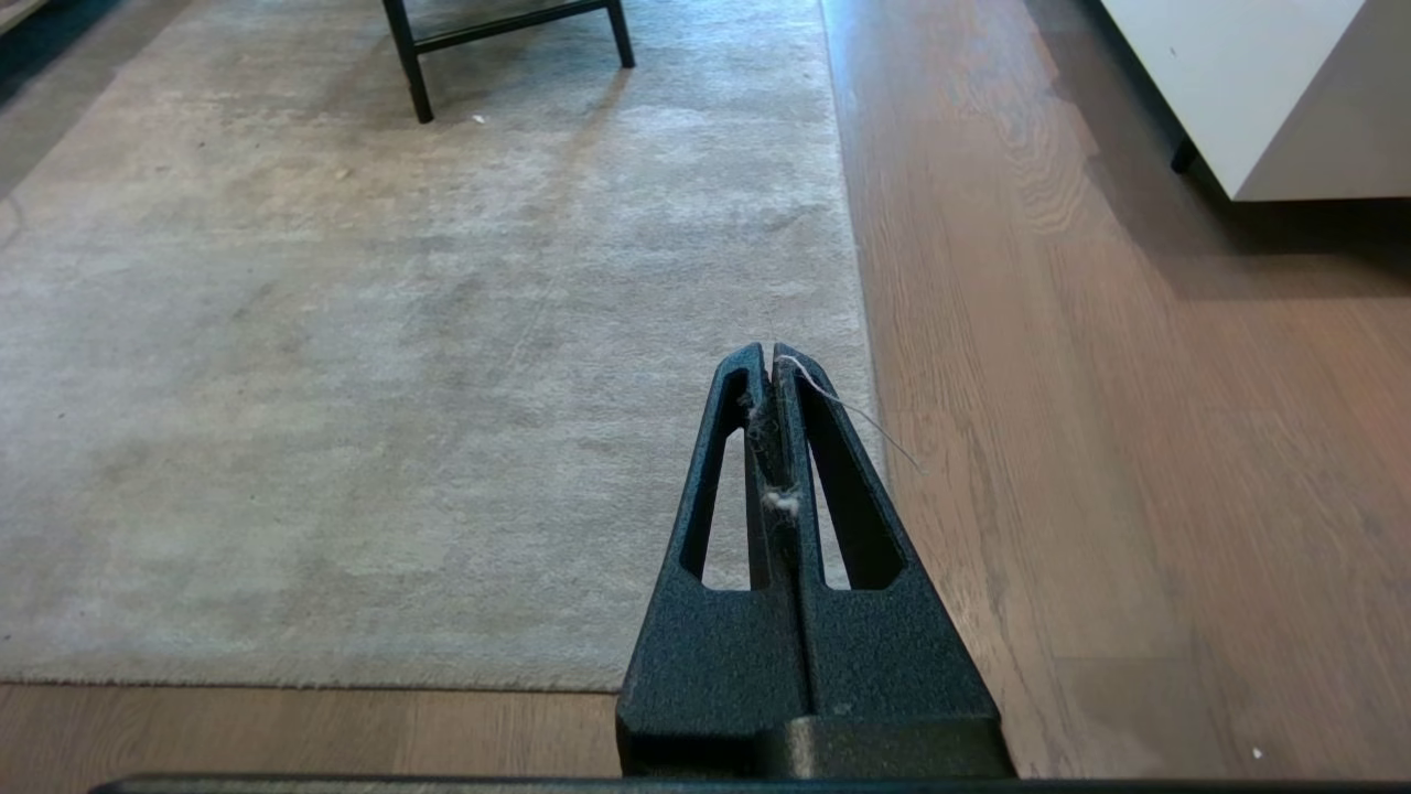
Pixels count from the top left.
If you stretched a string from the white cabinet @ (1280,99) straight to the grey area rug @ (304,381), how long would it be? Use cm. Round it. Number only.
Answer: 128
